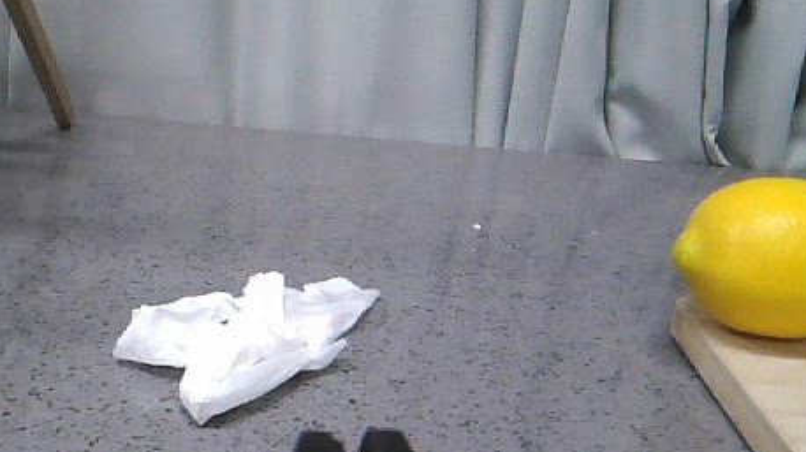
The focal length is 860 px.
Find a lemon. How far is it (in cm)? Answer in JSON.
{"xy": [791, 257], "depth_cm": 32.6}
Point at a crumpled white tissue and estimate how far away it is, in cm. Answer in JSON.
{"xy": [243, 340], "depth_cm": 31.9}
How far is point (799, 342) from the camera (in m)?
0.359
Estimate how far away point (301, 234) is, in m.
0.485
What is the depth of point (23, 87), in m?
0.699
